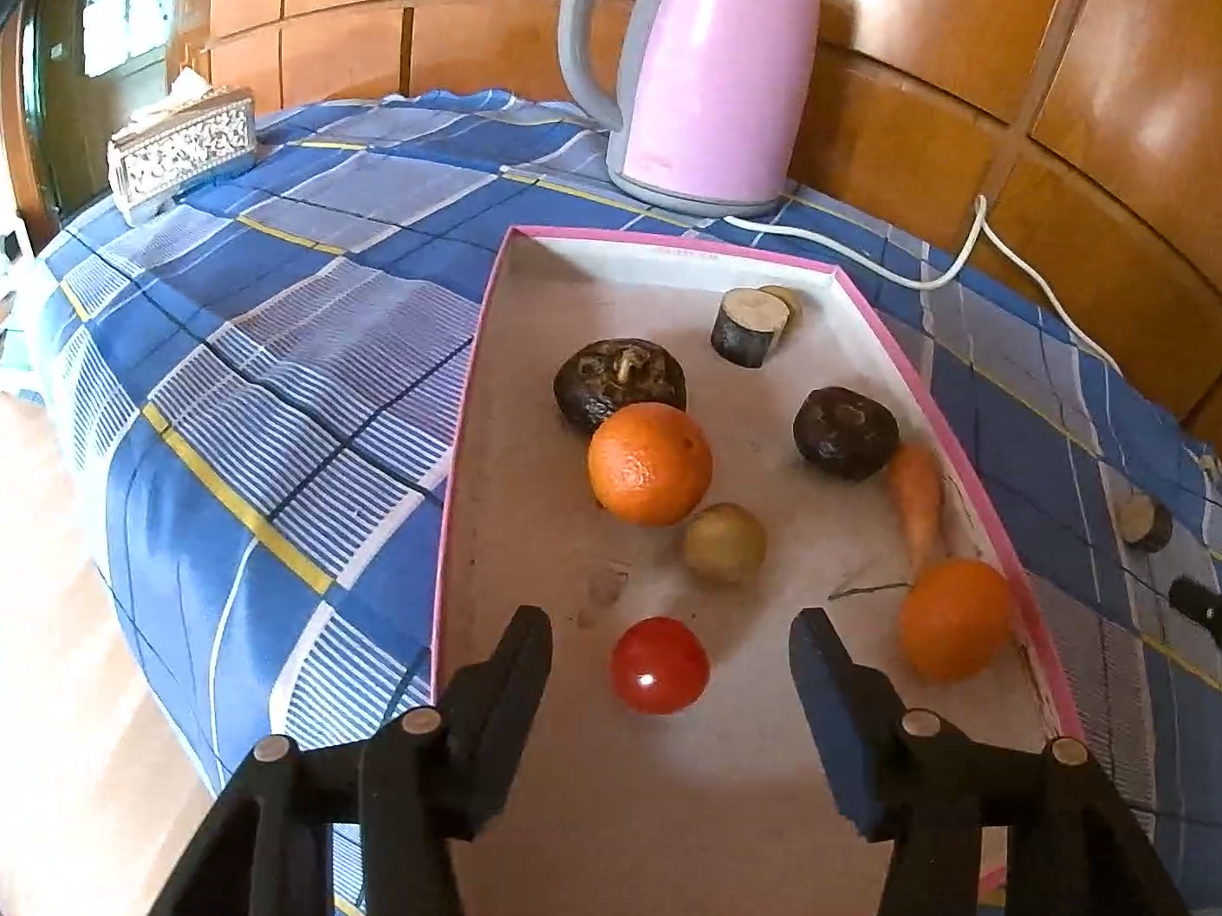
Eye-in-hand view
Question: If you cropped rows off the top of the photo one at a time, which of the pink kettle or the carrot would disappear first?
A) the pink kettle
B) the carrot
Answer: A

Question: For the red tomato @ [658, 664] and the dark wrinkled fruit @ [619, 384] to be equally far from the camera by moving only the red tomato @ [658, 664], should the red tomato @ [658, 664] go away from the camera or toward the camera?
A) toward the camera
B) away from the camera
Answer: B

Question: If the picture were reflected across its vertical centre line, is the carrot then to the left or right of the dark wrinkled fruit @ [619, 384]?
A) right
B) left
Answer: B

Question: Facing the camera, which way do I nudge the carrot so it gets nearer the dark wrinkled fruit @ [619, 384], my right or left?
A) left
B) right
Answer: B

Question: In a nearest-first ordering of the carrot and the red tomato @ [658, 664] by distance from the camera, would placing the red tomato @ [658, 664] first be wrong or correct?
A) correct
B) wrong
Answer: A

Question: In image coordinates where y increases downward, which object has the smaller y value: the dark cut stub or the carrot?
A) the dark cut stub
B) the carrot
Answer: A

